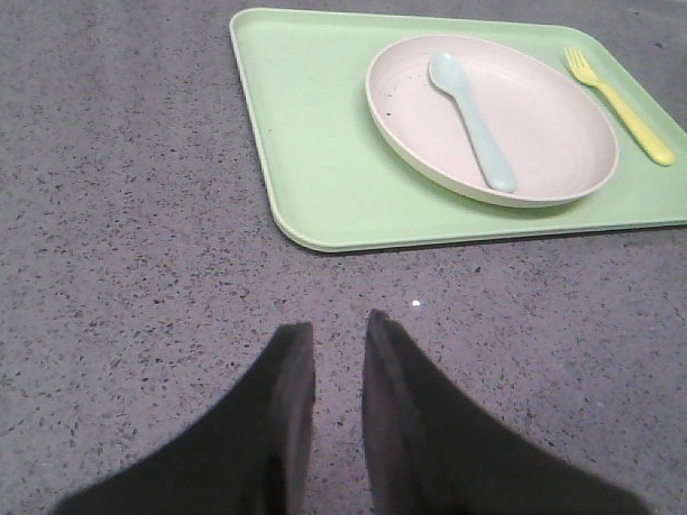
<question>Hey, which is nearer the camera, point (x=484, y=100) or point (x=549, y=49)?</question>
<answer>point (x=484, y=100)</answer>
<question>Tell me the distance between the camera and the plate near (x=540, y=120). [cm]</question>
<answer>approx. 45.3 cm</answer>
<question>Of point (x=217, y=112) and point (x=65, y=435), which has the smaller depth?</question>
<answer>point (x=65, y=435)</answer>
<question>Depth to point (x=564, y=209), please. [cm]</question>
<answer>approx. 39.6 cm</answer>
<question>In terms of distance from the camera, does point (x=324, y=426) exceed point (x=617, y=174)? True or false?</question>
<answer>false</answer>
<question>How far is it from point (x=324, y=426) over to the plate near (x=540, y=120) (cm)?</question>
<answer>approx. 31.8 cm</answer>
